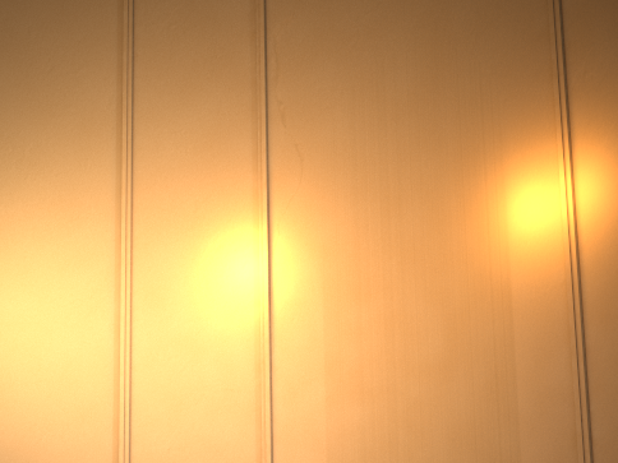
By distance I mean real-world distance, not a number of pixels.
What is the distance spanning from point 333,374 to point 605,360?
1166 mm

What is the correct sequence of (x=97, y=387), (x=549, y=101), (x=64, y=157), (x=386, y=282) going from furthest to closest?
(x=64, y=157) → (x=97, y=387) → (x=386, y=282) → (x=549, y=101)

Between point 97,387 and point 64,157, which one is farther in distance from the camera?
point 64,157

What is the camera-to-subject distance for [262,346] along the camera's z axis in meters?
4.76

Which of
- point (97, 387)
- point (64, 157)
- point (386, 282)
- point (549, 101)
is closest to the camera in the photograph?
point (549, 101)

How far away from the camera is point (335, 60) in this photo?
16.4 feet

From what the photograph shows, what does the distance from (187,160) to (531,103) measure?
1.61 m

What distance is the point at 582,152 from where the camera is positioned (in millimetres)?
4125

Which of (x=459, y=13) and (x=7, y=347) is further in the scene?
(x=7, y=347)

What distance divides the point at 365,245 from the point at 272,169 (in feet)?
1.98

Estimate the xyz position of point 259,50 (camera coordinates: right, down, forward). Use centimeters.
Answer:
(-22, -80, 518)

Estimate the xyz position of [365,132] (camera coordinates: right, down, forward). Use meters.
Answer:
(0.23, -0.41, 4.82)

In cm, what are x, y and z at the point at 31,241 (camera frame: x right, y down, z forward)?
(-128, 5, 520)

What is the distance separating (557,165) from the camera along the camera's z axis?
4.20 metres

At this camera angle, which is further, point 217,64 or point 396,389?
point 217,64

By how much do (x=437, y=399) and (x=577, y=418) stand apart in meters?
0.61

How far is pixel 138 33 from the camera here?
543 cm

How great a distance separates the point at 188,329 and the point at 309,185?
816mm

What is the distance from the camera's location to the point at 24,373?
501cm

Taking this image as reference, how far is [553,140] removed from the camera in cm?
423

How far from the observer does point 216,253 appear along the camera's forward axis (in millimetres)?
4990

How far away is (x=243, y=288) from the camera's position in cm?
489

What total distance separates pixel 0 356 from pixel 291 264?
4.60ft
